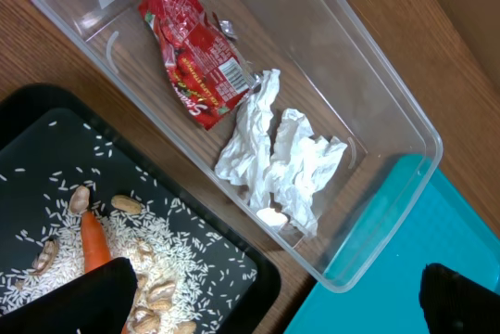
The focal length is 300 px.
Would the red wrapper remain out ahead of the end effector after it moves 130 mm forward? Return a boolean.

True

what sideways move puts the gripper in line with the red wrapper, in mm? Use a full sentence.

Relative to the jaws, the side-to-side position of the red wrapper is 69 mm to the left.

in the cam frame, jaws up or down toward the red wrapper
Use a full sentence.

For the jaws to point directly at the red wrapper, the camera frame direction is up.

